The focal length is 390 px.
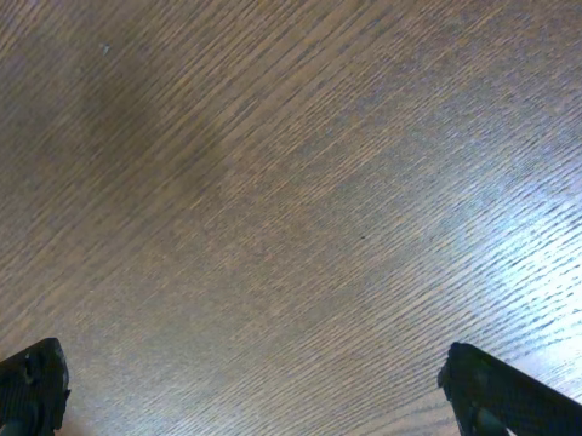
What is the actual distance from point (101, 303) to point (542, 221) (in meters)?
0.212

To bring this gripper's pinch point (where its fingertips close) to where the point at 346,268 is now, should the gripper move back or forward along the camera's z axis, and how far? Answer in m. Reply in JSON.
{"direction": "forward", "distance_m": 0.094}

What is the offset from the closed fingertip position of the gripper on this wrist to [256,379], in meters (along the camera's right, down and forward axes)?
(-0.009, 0.050, 0.110)

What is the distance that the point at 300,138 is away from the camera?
17.3cm

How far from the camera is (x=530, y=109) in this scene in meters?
0.170

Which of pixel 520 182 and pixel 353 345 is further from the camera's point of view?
pixel 353 345

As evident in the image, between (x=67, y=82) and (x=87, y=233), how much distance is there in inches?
2.77

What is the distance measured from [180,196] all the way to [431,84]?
0.119 meters

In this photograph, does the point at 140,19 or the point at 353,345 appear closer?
the point at 140,19

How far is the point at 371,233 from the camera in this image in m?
0.184

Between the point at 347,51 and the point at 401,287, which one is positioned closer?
the point at 347,51

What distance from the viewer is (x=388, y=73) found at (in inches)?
6.55

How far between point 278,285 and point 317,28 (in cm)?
11.5

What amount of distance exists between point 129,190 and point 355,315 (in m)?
0.124

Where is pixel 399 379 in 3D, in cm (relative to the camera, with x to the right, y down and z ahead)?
(5.4, 8.1, 20.3)

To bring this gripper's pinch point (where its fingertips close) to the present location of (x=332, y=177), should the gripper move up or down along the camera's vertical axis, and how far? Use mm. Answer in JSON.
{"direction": "up", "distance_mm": 53}

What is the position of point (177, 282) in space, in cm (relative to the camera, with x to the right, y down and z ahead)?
(-5.6, 3.2, 19.0)

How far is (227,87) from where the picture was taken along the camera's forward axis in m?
0.167

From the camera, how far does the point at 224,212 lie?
0.595 ft

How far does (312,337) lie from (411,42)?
140 millimetres

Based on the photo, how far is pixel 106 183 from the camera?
178 millimetres

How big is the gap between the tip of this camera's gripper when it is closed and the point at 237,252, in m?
0.095

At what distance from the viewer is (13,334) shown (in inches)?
7.83

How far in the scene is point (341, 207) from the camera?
7.12 inches

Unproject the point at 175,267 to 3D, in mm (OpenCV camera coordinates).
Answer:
(-57, 24, 188)
